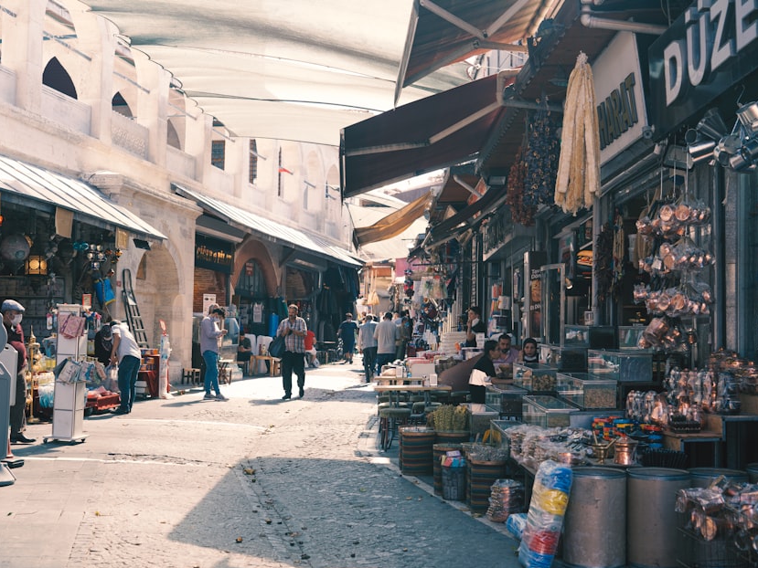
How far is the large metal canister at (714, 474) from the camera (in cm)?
504.7
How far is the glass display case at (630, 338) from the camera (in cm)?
677.7
